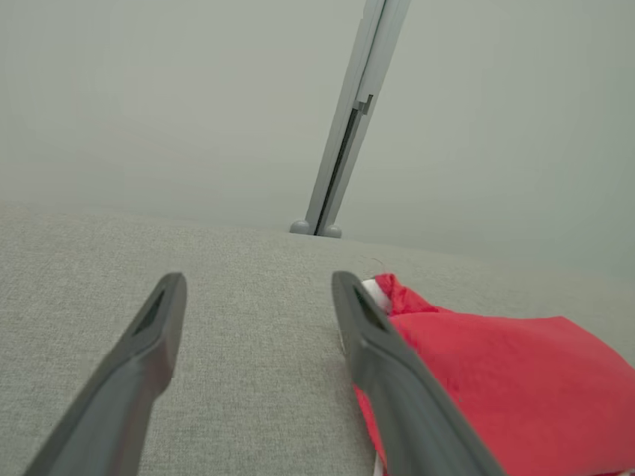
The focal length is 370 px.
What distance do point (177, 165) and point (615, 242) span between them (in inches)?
40.96

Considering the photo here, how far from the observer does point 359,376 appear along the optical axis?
0.08 m

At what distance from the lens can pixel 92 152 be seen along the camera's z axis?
1.987 ft

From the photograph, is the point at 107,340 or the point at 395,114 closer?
the point at 107,340

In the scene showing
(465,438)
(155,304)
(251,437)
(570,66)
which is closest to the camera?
(465,438)

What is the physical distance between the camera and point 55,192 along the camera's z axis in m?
0.62

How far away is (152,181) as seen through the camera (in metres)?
0.66

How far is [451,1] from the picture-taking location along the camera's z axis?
2.094ft

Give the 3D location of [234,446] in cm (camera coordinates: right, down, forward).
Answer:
(-4.2, 10.6, 17.6)

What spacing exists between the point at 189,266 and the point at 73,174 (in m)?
0.47

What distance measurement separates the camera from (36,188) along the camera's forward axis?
609mm

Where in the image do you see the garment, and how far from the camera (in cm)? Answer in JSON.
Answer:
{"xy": [522, 390], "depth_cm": 21.0}

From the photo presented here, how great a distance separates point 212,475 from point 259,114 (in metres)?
0.59

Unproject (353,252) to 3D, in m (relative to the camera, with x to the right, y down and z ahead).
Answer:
(0.040, 0.017, 0.416)

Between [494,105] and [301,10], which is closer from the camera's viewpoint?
[301,10]

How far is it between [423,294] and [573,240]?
0.77 m

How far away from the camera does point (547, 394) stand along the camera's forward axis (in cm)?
21.1

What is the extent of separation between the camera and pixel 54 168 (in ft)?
1.98
